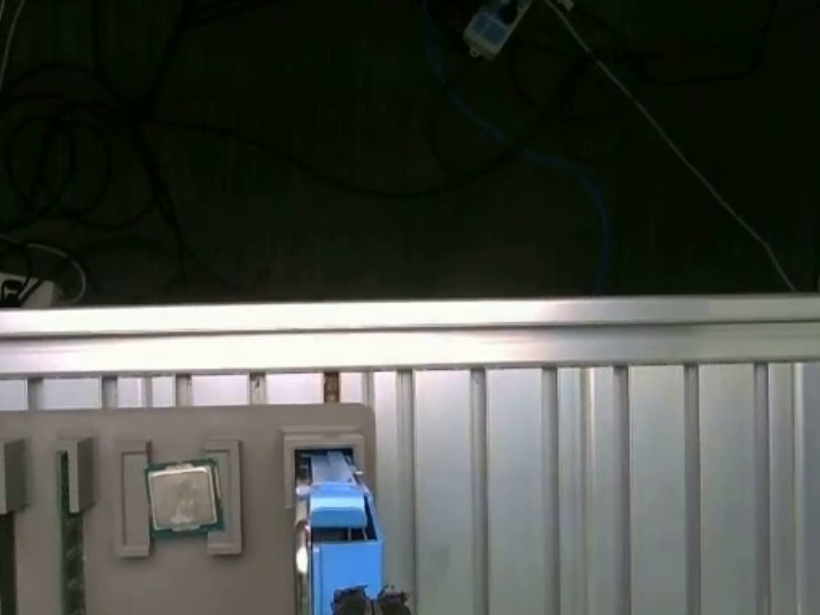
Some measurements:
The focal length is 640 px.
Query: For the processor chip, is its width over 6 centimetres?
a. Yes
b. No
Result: b
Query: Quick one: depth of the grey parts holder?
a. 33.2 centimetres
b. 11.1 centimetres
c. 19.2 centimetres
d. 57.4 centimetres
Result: a
